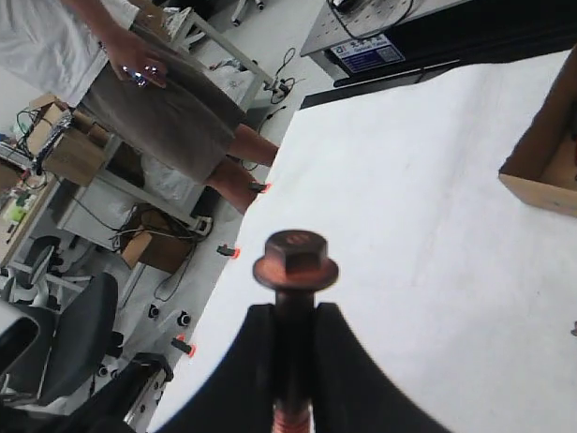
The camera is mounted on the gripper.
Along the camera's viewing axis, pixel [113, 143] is 90.2 inches out.
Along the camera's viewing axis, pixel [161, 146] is 51.8 inches out.
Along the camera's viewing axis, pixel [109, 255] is 130.9 inches out.
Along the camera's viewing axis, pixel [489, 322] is 16.3 inches out.
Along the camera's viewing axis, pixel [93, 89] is 46.4 inches out.
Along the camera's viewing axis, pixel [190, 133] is 51.9 inches out.
